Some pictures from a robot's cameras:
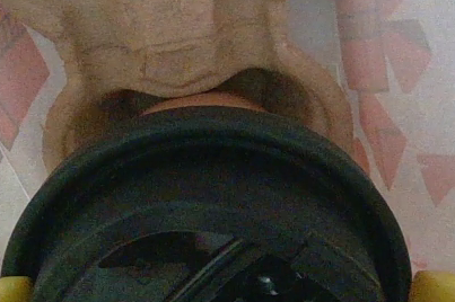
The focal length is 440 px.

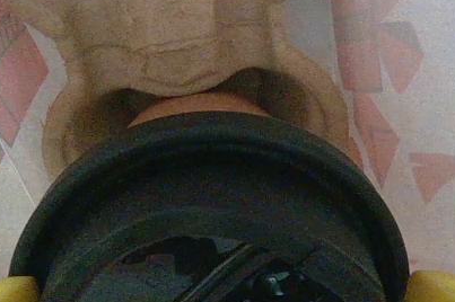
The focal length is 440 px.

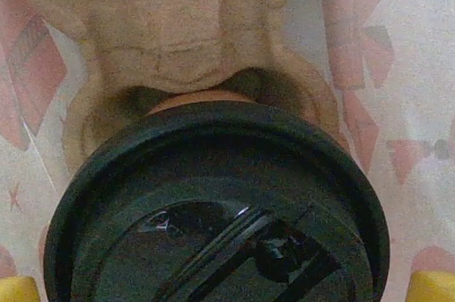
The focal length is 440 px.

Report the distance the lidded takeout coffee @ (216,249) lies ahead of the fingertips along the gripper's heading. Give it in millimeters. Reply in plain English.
In the gripper's forward direction, the gap from the tips to the lidded takeout coffee @ (216,249) measures 7 mm.
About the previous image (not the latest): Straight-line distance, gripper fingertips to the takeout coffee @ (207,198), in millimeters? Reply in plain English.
The gap from the gripper tips to the takeout coffee @ (207,198) is around 29 mm.
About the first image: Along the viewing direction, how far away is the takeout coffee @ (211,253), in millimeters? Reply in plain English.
The distance from the camera to the takeout coffee @ (211,253) comes out to 74 mm.
